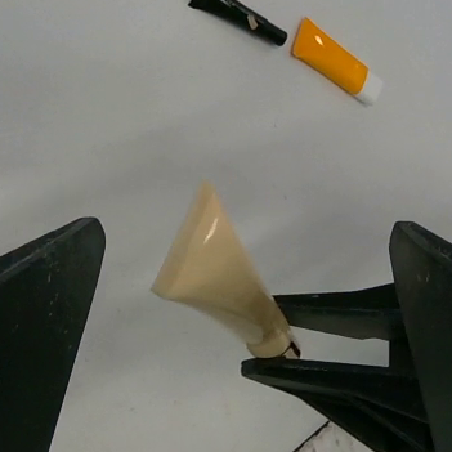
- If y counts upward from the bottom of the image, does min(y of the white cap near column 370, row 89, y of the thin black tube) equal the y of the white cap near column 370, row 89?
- yes
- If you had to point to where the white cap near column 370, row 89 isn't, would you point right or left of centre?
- left
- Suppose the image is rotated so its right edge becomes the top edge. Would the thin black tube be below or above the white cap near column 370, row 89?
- below
